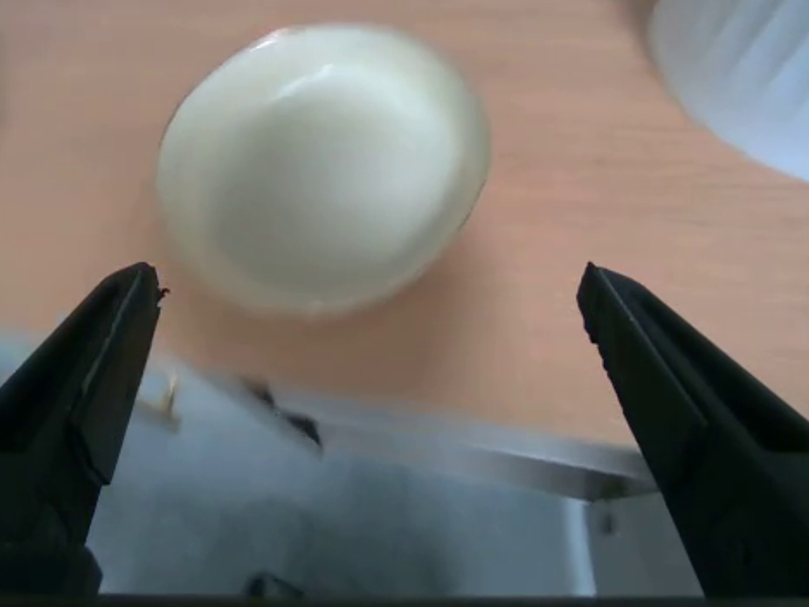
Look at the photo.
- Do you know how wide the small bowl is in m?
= 0.151
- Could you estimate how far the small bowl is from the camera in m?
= 0.281
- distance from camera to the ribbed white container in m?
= 0.210
